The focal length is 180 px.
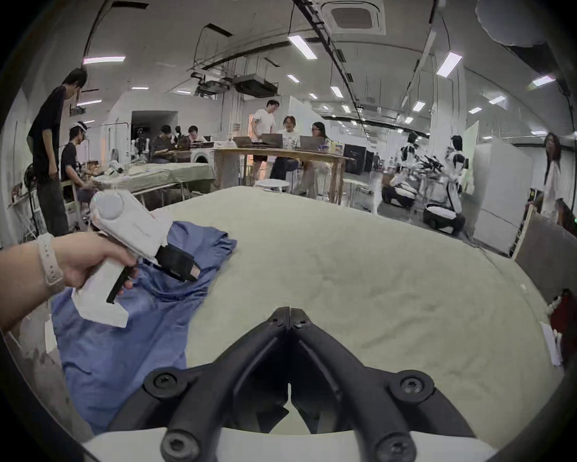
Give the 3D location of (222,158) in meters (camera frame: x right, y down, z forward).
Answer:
(-0.912, -0.995, 2.241)

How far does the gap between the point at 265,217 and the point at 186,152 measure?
103.03 inches

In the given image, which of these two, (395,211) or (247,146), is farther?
(395,211)

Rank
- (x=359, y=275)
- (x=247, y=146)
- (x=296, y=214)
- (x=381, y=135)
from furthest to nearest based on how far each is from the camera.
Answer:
1. (x=381, y=135)
2. (x=247, y=146)
3. (x=296, y=214)
4. (x=359, y=275)

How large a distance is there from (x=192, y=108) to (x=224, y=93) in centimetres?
153.7

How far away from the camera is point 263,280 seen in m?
0.37

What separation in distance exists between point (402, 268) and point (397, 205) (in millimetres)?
3226

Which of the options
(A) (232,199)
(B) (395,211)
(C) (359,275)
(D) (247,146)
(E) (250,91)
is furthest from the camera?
(E) (250,91)

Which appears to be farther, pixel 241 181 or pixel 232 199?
pixel 241 181

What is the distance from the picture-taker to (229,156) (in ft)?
7.79

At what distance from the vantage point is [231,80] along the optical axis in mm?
4958

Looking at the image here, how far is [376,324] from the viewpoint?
27.2cm

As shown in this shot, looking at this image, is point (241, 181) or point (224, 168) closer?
point (224, 168)

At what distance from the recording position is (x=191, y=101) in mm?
5053

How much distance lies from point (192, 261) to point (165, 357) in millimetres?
179

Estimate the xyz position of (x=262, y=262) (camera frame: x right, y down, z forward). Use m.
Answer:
(-0.063, 0.077, 0.430)

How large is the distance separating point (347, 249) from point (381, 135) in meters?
8.37

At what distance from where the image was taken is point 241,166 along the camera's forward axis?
9.205 ft

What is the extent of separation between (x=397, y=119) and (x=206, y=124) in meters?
8.23

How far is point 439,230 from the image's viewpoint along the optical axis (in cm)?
206.5

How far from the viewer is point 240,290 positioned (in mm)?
337

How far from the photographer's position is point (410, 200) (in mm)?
2881

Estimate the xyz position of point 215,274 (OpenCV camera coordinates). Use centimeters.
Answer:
(-16.1, 9.7, 36.7)
